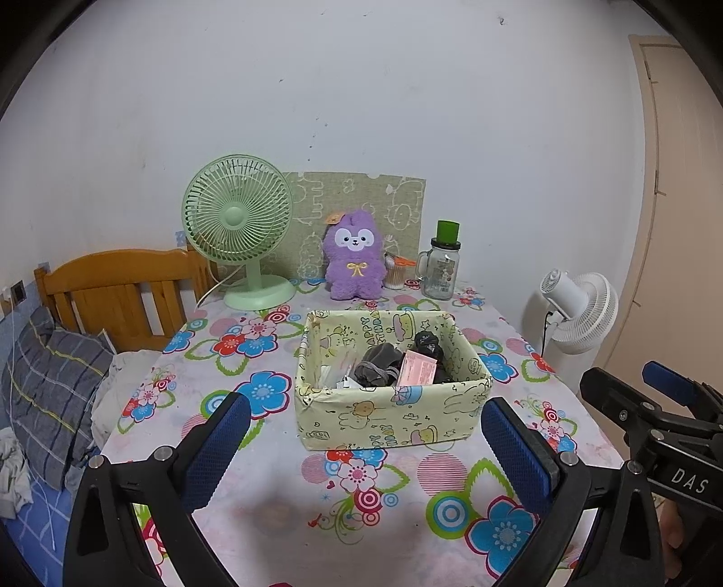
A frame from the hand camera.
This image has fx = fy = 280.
At what distance from the camera does pixel (213, 340) appear (cm)? Digits only.
=> 45.8
Figure out whether pixel (335, 236) or pixel (490, 350) is nearer the camera.
=> pixel (490, 350)
depth from camera for pixel (154, 202)
I need it in cm. Digits only.
=> 56.6
what is distance of pixel (496, 337) to the camera
I need it in cm. Digits only.
=> 51.6
What depth would a depth sensor at the camera report for pixel (468, 177) (cm)? Digits only.
=> 66.0
